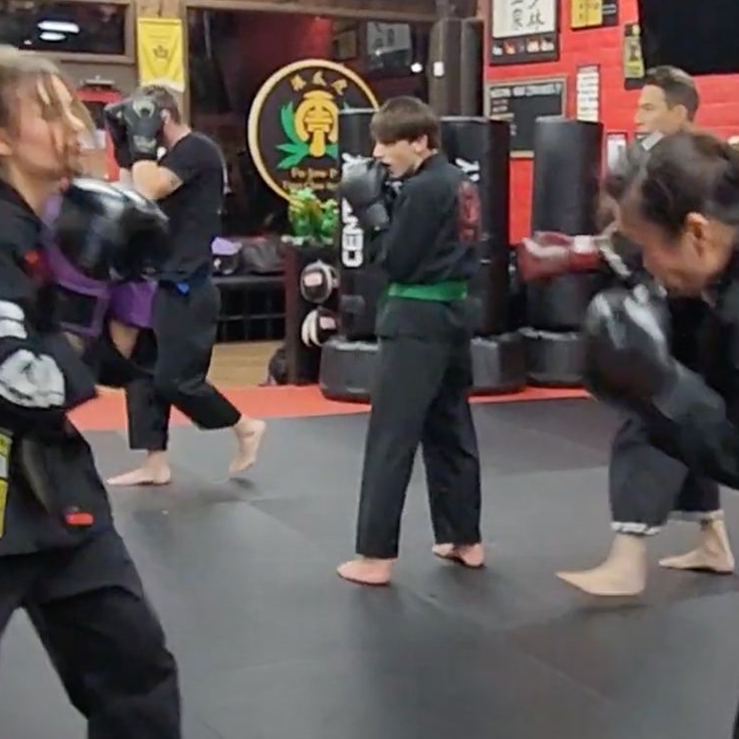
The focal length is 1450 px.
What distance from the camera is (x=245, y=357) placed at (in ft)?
30.1

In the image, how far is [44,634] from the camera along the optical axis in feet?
6.89

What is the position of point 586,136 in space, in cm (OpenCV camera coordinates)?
(106, -114, 707)

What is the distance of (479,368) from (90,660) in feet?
16.2

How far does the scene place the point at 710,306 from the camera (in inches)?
68.9

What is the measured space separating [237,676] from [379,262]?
1.12m

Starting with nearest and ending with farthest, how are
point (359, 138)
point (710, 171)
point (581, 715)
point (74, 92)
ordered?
point (710, 171) < point (74, 92) < point (581, 715) < point (359, 138)

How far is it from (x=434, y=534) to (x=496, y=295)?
3.04 meters

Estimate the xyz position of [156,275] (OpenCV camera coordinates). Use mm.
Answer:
(-617, -274, 4186)

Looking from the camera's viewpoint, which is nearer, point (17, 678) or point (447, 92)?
point (17, 678)

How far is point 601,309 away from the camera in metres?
1.76

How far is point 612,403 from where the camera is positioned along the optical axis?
174 cm

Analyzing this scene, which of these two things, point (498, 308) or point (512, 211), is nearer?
point (498, 308)

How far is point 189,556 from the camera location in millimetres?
3916

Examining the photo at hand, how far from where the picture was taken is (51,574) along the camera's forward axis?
2.02 meters

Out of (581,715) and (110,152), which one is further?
(110,152)

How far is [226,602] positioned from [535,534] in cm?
110

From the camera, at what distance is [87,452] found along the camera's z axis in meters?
2.06

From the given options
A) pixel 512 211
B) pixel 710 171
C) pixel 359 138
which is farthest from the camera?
pixel 512 211

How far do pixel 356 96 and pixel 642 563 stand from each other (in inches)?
277

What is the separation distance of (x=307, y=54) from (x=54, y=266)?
9.02 metres

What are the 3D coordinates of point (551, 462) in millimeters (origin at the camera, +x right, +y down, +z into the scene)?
(661, 340, 5256)

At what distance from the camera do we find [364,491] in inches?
143
